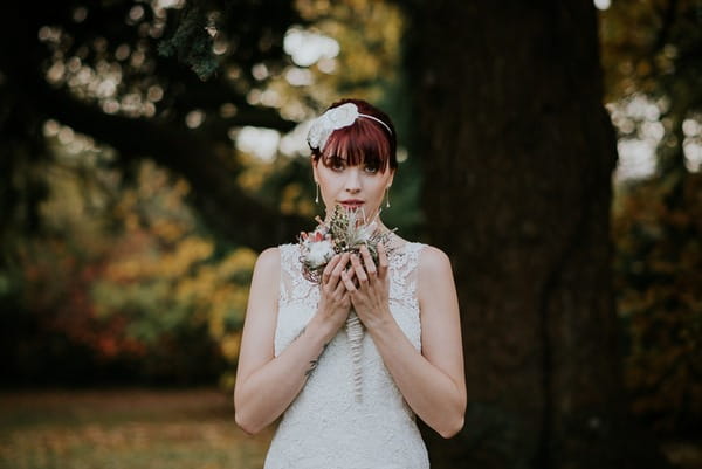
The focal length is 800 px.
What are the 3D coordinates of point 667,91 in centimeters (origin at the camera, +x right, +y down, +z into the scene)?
(266, -120, 671)

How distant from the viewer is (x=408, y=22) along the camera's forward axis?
7.06m

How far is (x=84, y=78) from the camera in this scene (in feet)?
24.9

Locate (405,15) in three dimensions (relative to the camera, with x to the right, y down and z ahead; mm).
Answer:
(487, -1960, 7148)

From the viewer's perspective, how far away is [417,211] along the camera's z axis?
12.3 m

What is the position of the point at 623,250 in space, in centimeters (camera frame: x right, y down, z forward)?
(315, 19, 924)

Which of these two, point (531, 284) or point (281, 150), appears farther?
point (281, 150)

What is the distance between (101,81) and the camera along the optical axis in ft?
24.3

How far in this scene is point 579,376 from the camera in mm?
5160

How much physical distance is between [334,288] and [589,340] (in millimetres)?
3385

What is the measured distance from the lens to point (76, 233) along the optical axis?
2039cm

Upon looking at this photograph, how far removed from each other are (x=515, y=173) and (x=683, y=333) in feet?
4.98

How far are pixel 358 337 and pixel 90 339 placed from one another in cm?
1887

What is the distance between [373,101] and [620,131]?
535 centimetres

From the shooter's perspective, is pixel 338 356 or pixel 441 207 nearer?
pixel 338 356

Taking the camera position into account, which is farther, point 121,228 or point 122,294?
point 122,294

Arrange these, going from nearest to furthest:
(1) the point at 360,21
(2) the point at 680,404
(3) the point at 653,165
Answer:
(2) the point at 680,404 → (3) the point at 653,165 → (1) the point at 360,21

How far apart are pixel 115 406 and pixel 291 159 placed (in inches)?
449

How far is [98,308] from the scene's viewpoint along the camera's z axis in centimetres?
1884

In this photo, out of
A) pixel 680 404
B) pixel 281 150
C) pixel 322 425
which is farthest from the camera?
pixel 281 150

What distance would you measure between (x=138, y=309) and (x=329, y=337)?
17679 mm

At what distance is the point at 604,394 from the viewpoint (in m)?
5.20

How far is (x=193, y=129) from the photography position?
24.2 ft
